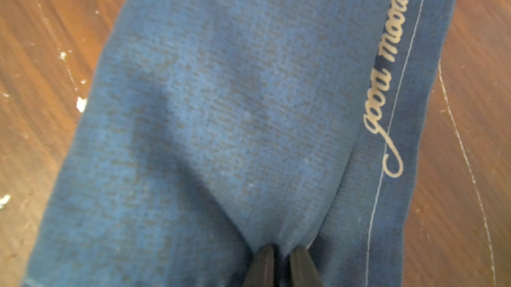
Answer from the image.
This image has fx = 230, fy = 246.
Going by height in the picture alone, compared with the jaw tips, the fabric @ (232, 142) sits higher.
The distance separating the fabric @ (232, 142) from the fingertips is 51 mm.
